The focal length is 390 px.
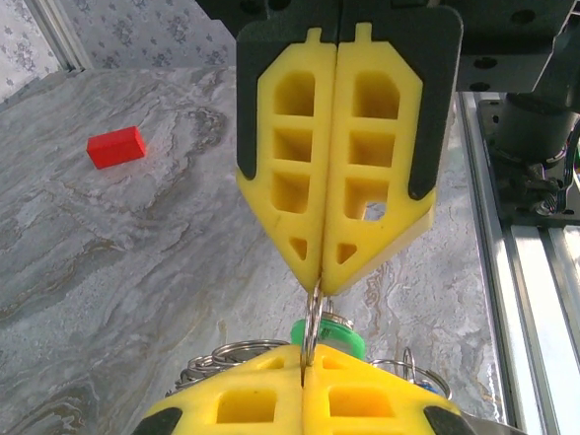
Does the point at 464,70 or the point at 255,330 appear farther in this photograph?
the point at 255,330

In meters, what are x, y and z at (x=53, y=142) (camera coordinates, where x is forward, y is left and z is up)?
(0.539, 0.328, 0.104)

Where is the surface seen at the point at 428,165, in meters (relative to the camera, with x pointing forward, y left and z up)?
(0.085, -0.031, 0.012)

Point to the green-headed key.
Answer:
(328,332)

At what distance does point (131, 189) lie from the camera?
0.44 meters

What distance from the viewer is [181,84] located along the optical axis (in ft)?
2.02

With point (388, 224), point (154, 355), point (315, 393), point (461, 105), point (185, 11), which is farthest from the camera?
point (185, 11)

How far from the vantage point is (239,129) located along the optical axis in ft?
0.33

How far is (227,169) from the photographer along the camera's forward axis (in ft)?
1.46

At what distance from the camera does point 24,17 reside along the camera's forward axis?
70.1 centimetres

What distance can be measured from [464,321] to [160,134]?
0.43 m

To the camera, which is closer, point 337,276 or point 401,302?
point 337,276

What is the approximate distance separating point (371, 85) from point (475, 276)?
0.26 metres

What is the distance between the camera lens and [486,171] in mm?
389

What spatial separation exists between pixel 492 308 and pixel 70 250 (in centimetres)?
38.5

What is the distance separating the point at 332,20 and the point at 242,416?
3.40 inches

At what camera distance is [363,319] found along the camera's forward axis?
0.29 m

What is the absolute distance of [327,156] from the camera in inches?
3.68
